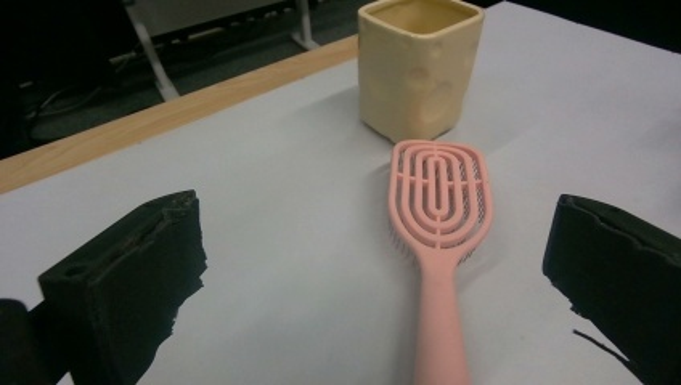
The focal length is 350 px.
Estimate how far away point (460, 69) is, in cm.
29.1
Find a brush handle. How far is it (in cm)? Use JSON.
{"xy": [440, 369], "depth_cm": 17.2}
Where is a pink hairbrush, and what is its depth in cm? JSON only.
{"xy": [439, 194], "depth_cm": 25.5}
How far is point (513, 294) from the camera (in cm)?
23.2
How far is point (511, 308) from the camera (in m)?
0.23
